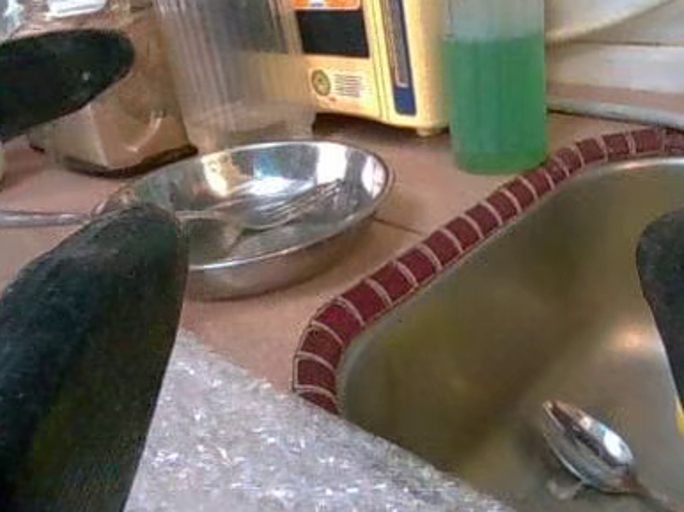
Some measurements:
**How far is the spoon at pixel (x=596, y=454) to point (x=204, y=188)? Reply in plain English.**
As the crow flies, the spoon at pixel (x=596, y=454) to point (x=204, y=188) is 28 cm.

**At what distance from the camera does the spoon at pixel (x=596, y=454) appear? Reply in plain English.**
The scene depth at the spoon at pixel (x=596, y=454) is 41 cm.

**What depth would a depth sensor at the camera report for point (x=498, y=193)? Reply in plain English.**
The scene depth at point (x=498, y=193) is 41 cm.

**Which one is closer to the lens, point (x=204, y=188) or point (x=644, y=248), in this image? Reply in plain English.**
Between point (x=204, y=188) and point (x=644, y=248), the one that comes first in depth is point (x=644, y=248).

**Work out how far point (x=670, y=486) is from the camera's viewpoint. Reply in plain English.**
The z-distance from the camera to point (x=670, y=486) is 39 cm.

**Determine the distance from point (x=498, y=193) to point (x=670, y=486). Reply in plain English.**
Taking depth into account, point (x=498, y=193) and point (x=670, y=486) are 19 cm apart.

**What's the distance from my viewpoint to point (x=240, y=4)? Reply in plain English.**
The distance between the lens and point (x=240, y=4) is 46 cm.

